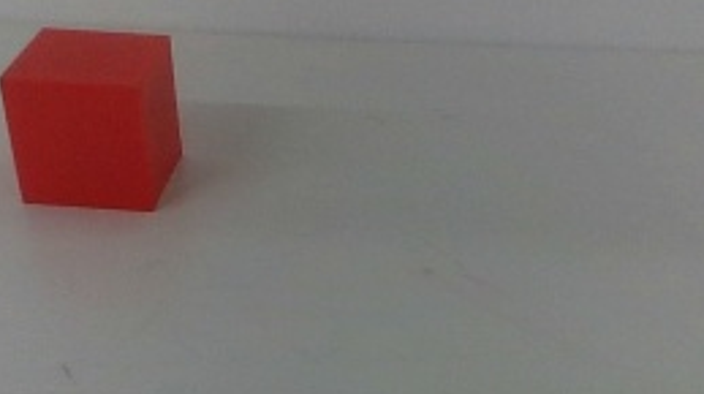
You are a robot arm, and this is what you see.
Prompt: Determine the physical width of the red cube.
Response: 6.7 centimeters

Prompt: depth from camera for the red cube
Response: 45.6 centimeters

